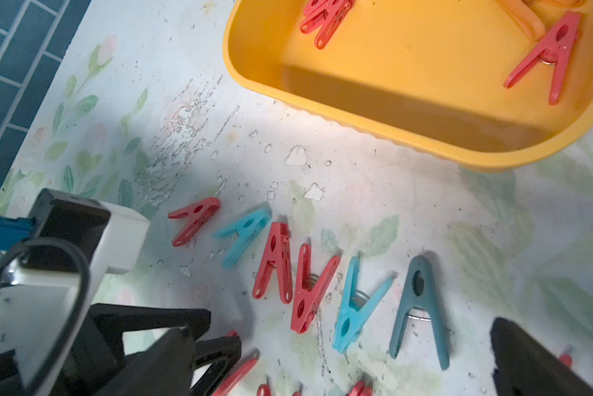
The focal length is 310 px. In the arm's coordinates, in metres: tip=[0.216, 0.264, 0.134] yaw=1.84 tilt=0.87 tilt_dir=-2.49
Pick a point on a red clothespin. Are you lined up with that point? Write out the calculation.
Red clothespin: pixel (551, 50)
Going straight down, the gripper lands at: (407, 305)
Offset right in the image ≈ 0.101 m
Offset up in the image ≈ 0.142 m
Image right, in the arm's axes = (cos(yaw), sin(yaw)) = (cos(1.84), sin(1.84)) = (-0.266, 0.964)
Image up, in the arm's axes = (-sin(yaw), cos(yaw)) = (-0.964, -0.266)
Move = offset right × image right + offset up × image up = 0.101 × (-0.266, 0.964) + 0.142 × (-0.964, -0.266) = (-0.164, 0.060) m
Target = tip + move = (0.216, 0.264) + (-0.164, 0.060) = (0.052, 0.324) m
Length of the move = √((-0.164)² + 0.060²) = 0.175 m
Lined up (within 0.02 m)? 0.175 ≥ 0.02, so no
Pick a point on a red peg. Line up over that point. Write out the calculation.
Red peg: pixel (275, 258)
Going straight down, the gripper lands at: (407, 305)
Offset right in the image ≈ -0.099 m
Offset up in the image ≈ 0.026 m
Image right, in the arm's axes = (cos(yaw), sin(yaw)) = (cos(1.84), sin(1.84)) = (-0.266, 0.964)
Image up, in the arm's axes = (-sin(yaw), cos(yaw)) = (-0.964, -0.266)
Move = offset right × image right + offset up × image up = -0.099 × (-0.266, 0.964) + 0.026 × (-0.964, -0.266) = (0.001, -0.102) m
Target = tip + move = (0.216, 0.264) + (0.001, -0.102) = (0.217, 0.162) m
Length of the move = √(0.001² + (-0.102)²) = 0.102 m
Lined up already (within 0.02 m)? 0.102 ≥ 0.02, so no
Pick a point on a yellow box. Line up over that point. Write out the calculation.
Yellow box: pixel (416, 62)
Going straight down, the gripper lands at: (407, 305)
Offset right in the image ≈ 0.017 m
Offset up in the image ≈ 0.162 m
Image right, in the arm's axes = (cos(yaw), sin(yaw)) = (cos(1.84), sin(1.84)) = (-0.266, 0.964)
Image up, in the arm's axes = (-sin(yaw), cos(yaw)) = (-0.964, -0.266)
Move = offset right × image right + offset up × image up = 0.017 × (-0.266, 0.964) + 0.162 × (-0.964, -0.266) = (-0.161, -0.027) m
Target = tip + move = (0.216, 0.264) + (-0.161, -0.027) = (0.055, 0.237) m
Length of the move = √((-0.161)² + (-0.027)²) = 0.163 m
Lined up already (within 0.02 m)? 0.163 ≥ 0.02, so no
